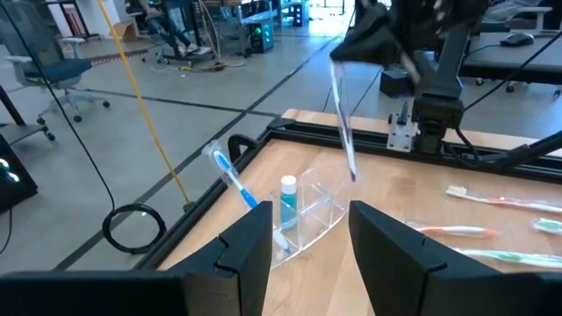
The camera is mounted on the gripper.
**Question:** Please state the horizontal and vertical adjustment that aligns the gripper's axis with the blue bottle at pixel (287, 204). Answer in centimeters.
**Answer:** Left: 0.5 cm; down: 15.9 cm.

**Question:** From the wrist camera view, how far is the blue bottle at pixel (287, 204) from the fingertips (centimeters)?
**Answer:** Approx. 33.6 cm.

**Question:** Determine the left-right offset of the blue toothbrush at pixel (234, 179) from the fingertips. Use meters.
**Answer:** Left: 0.077 m.

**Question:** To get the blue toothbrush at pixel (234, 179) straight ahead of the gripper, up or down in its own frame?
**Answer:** Down.

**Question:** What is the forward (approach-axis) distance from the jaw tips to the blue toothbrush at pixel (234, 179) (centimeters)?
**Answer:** Approx. 25.1 cm.

